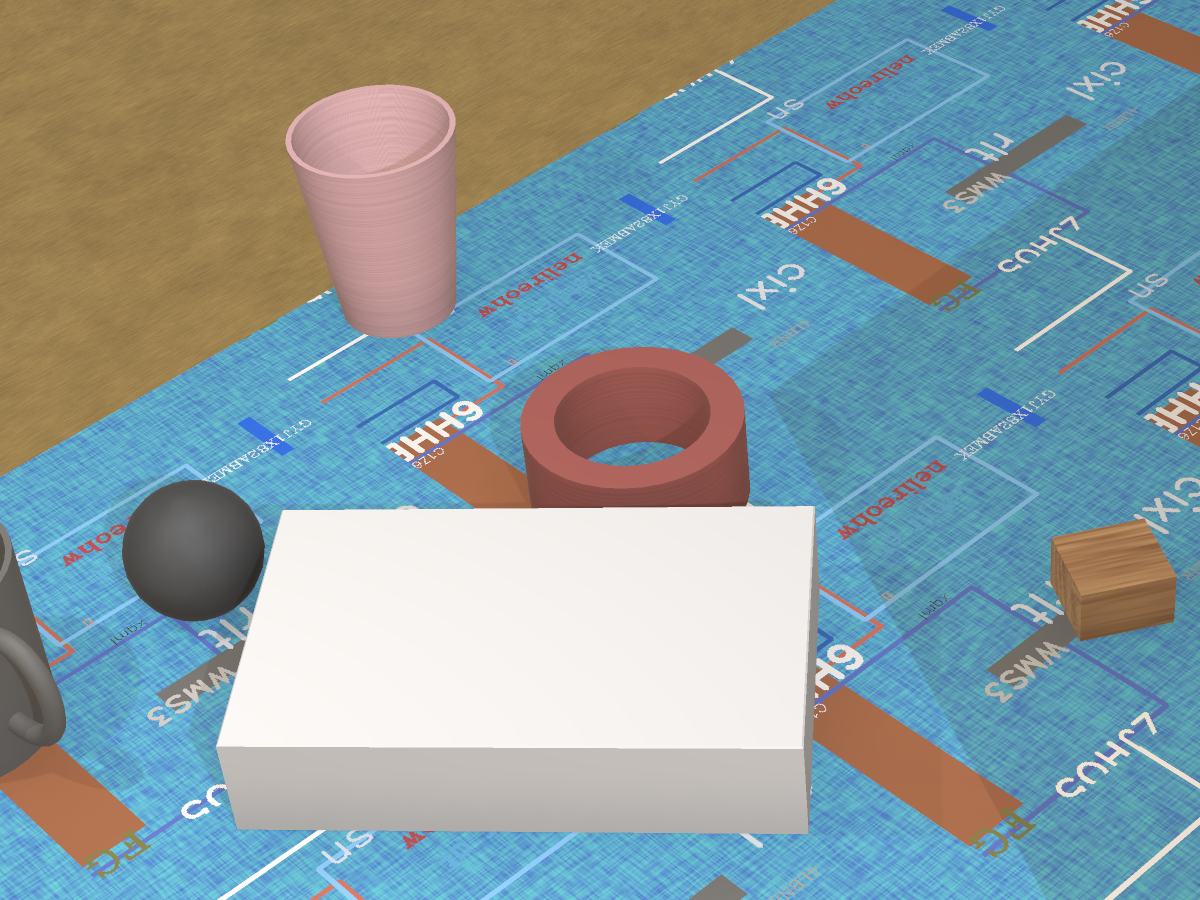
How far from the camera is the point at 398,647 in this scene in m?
1.16

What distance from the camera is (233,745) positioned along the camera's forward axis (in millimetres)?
1127

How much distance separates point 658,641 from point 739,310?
12.42 inches

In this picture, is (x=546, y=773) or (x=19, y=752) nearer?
(x=546, y=773)

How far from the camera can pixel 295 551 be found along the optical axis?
48.01 inches

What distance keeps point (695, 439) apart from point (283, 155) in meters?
2.03

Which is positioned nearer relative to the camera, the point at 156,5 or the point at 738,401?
the point at 738,401

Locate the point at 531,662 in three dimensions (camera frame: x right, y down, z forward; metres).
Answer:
(-0.030, 0.092, 1.149)

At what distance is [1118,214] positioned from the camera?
4.780 ft

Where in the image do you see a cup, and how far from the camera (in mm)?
(383,213), 1366 mm

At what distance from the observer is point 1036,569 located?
48.95 inches

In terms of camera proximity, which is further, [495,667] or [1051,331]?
[1051,331]

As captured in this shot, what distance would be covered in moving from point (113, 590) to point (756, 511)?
0.32 metres

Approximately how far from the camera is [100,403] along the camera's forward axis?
9.578 ft

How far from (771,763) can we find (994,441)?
11.11 inches

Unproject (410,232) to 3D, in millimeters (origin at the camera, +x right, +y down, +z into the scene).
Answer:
(-98, -113, 1380)

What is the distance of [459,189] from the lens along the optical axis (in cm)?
318.2

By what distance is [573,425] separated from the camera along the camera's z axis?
4.315 ft
